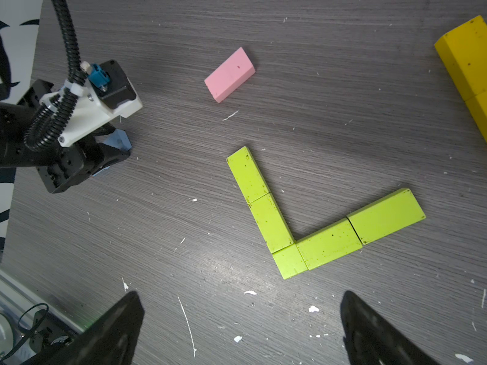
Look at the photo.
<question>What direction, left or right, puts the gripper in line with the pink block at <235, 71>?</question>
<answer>Left</answer>
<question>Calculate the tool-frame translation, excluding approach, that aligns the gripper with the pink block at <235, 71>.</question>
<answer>1.5 cm left, then 9.1 cm up</answer>
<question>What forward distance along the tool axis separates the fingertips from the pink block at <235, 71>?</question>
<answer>21.8 cm</answer>
